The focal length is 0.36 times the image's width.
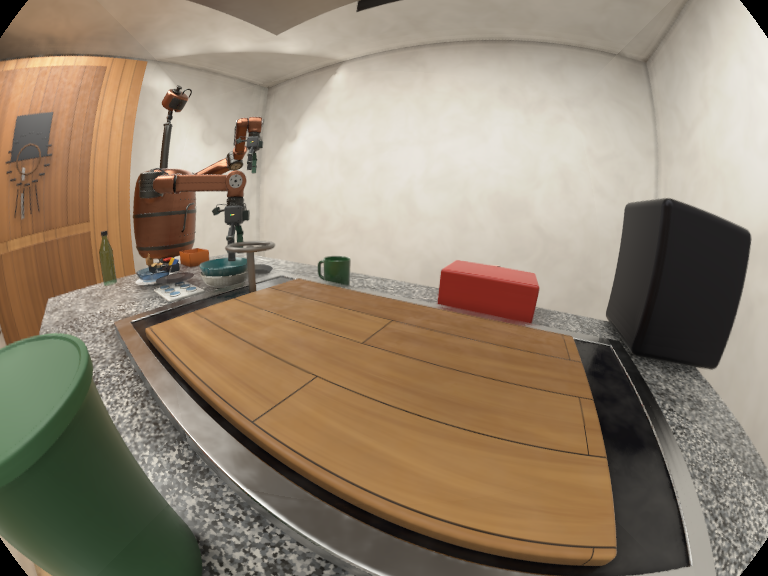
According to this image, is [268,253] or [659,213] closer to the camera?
[659,213]

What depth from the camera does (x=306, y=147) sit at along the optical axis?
3.004 meters

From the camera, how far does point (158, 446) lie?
0.213 metres

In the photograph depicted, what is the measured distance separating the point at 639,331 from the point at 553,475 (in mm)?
511

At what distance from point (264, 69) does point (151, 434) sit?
3905 mm

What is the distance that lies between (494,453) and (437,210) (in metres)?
2.478

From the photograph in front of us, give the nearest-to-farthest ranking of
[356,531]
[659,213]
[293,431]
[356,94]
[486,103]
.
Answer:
[356,531]
[293,431]
[659,213]
[486,103]
[356,94]

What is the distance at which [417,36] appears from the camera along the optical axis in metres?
1.913

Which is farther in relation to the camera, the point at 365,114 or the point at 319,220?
the point at 319,220

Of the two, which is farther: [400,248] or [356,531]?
[400,248]

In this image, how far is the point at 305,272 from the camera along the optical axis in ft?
3.400

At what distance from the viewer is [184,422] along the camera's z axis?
0.757 ft

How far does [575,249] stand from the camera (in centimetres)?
198.2

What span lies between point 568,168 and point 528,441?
2.458m

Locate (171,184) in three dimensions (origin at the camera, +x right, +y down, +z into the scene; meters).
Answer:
(-0.731, -0.356, 0.705)

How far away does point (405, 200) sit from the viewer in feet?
8.584

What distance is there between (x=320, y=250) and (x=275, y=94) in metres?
2.436

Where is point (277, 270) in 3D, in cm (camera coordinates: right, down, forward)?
(-42.6, -7.0, 104.7)

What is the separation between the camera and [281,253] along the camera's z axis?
11.766ft

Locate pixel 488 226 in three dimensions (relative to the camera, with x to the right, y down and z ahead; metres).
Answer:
(0.936, -0.551, 2.312)

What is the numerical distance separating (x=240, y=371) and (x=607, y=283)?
2.685 m

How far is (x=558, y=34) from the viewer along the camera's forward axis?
1.337 m

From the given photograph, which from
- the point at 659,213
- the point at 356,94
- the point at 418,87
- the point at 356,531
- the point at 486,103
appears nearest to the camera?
the point at 356,531
